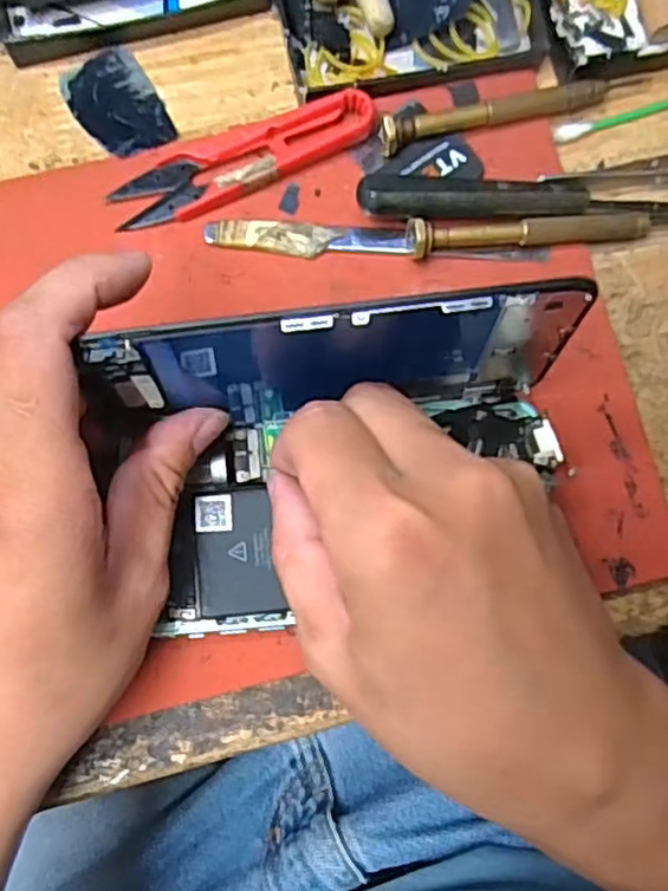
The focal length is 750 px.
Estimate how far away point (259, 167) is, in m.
0.27
